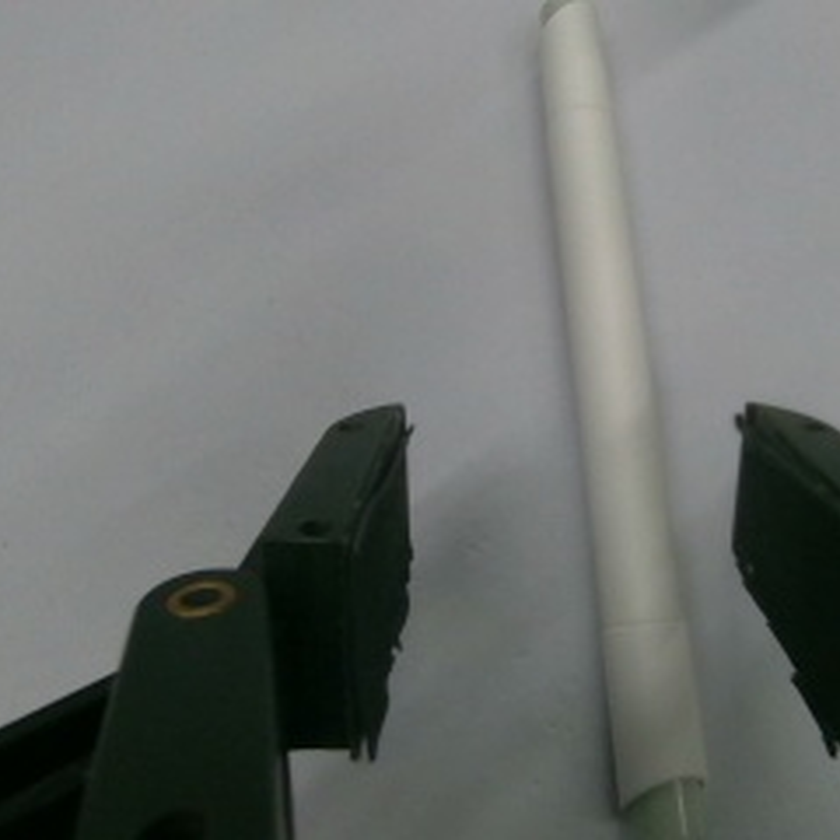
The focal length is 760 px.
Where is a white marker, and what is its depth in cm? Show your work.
Location: (642, 621)
Edge pixels: (584, 424), (657, 415)
Span in the image = sqrt((657 - 584)^2 + (424 - 415)^2) = 74 px
Physical span: about 1.2 cm
Depth = focal length * physical span / span in the image = 760 * 1.2 / 74 = 12.3 cm
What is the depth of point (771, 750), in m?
0.112
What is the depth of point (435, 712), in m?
0.115
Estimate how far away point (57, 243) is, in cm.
14.6
